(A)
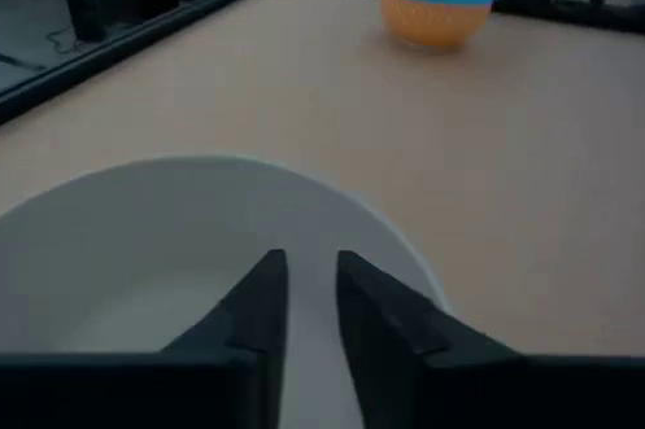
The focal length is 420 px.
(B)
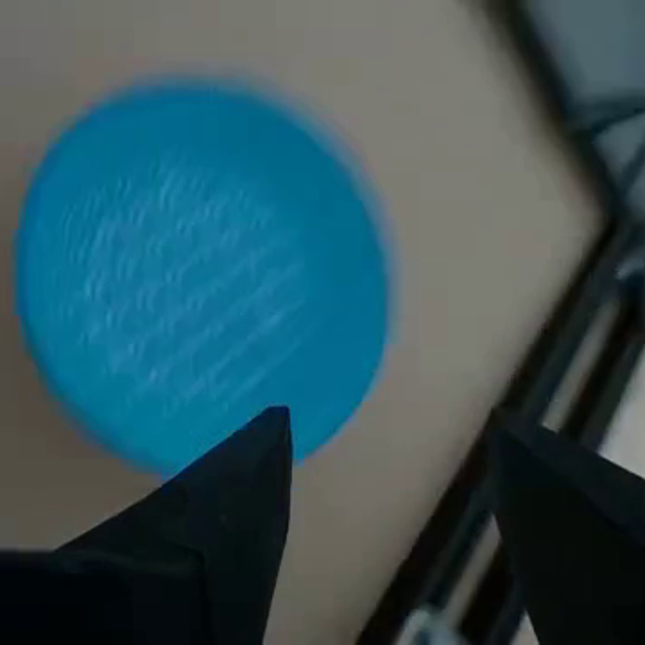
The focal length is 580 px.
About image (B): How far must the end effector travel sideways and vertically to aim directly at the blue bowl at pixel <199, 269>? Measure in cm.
5.1 to the left; 1.1 up

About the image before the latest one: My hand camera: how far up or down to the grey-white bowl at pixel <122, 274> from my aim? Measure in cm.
4.7 down

